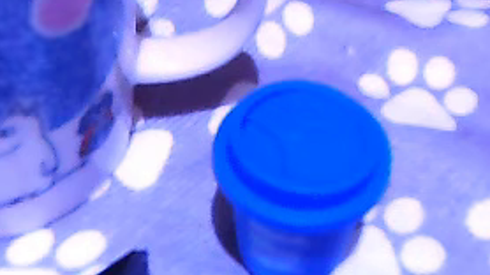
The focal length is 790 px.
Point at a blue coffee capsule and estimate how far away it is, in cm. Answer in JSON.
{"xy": [300, 154], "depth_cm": 15.8}
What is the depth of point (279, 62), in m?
0.231
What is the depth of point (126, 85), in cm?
18.9
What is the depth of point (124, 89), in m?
0.188
